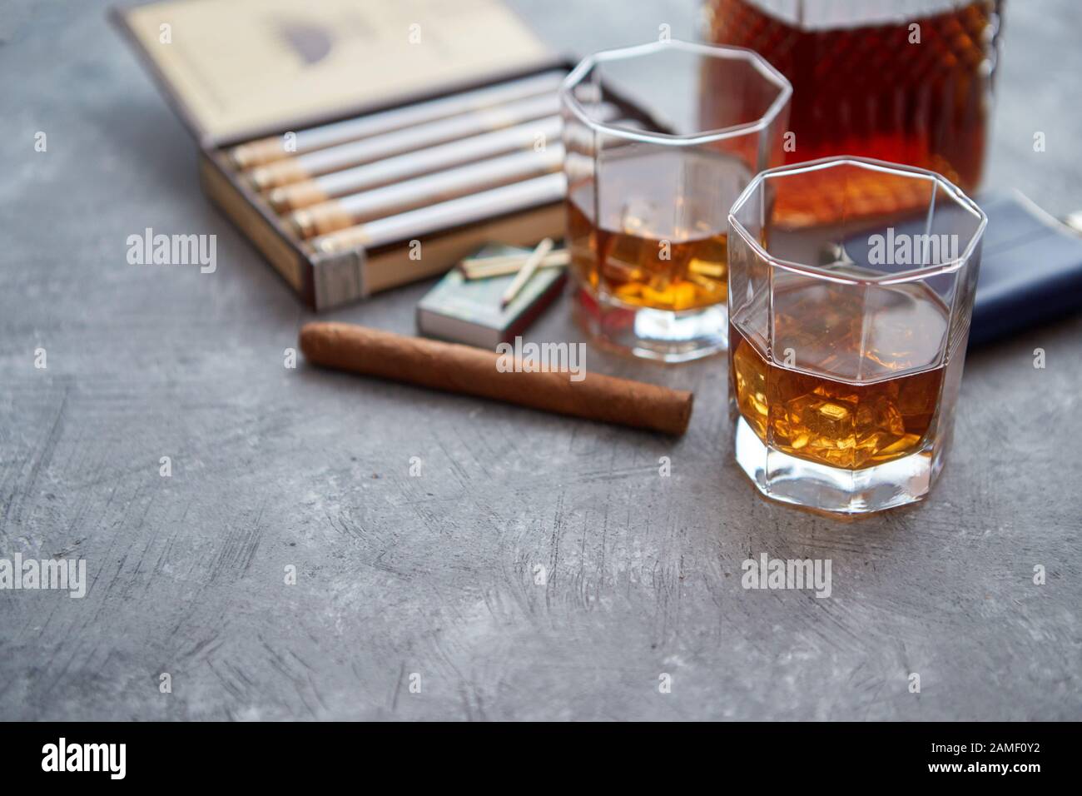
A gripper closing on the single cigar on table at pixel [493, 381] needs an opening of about 1.5 centimetres.
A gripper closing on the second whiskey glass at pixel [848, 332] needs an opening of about 7.2 centimetres.
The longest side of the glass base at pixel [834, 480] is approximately 6.0 centimetres.
